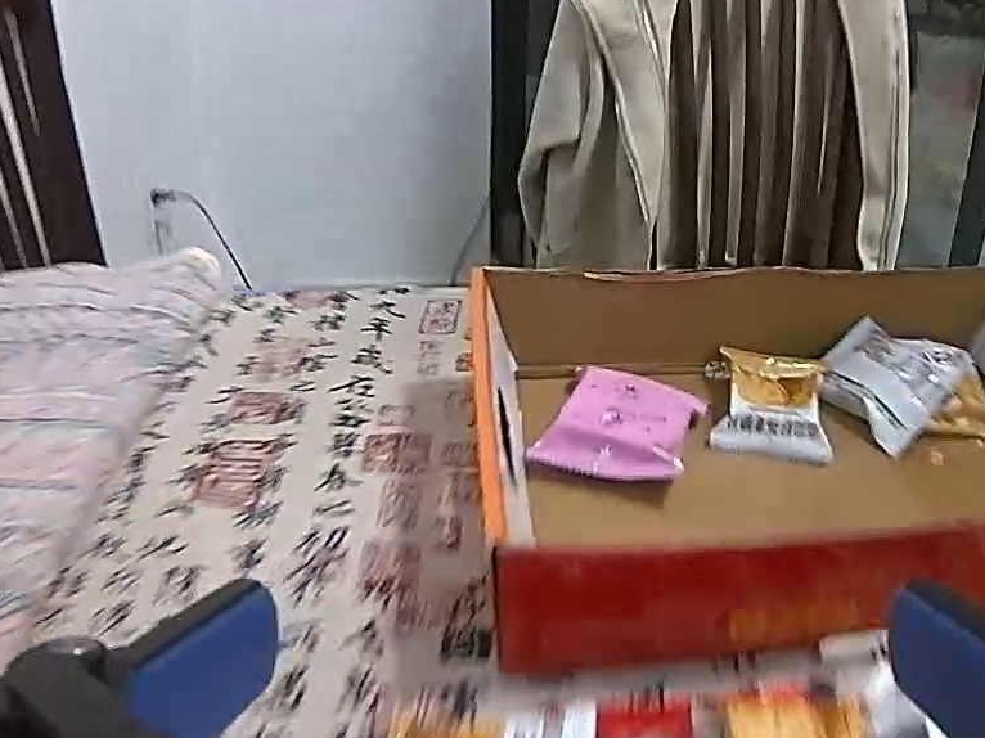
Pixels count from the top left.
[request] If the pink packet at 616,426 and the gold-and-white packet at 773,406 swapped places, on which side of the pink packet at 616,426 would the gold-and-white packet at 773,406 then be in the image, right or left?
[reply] Left
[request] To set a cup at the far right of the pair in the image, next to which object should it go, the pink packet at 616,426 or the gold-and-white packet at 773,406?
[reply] The gold-and-white packet
